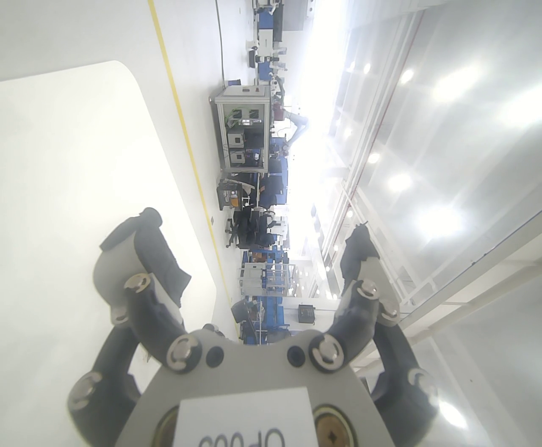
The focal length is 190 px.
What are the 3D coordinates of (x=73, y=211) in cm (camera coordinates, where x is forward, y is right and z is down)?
(26.4, -26.2, -1.5)

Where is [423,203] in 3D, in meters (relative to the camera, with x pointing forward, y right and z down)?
(4.883, 4.201, -0.486)

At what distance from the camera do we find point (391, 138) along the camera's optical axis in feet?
19.290

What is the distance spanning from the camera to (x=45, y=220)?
0.758 feet

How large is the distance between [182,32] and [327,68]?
699.1 cm

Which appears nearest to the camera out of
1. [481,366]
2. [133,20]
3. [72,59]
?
[72,59]

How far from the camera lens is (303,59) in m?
6.742

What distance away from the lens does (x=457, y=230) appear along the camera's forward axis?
13.598 ft

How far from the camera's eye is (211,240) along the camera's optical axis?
3175 millimetres

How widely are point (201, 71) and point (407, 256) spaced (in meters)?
6.502

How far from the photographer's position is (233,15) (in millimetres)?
3849

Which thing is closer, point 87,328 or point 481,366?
point 87,328

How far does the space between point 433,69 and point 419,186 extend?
2.810 metres

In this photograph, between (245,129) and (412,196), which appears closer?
(245,129)

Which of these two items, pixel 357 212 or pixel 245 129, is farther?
pixel 357 212

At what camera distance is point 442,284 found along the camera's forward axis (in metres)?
4.530

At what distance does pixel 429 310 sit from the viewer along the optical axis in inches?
181.86

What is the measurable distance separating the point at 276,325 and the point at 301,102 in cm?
816.2

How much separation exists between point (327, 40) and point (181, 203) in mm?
8999

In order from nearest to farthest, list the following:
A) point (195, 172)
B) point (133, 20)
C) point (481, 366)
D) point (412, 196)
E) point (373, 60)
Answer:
point (133, 20) → point (195, 172) → point (481, 366) → point (412, 196) → point (373, 60)

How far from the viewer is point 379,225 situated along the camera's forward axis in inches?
249.58

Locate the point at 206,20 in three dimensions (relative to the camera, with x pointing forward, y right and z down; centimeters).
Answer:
(264.8, -76.0, -283.2)

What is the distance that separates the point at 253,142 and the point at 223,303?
3414mm
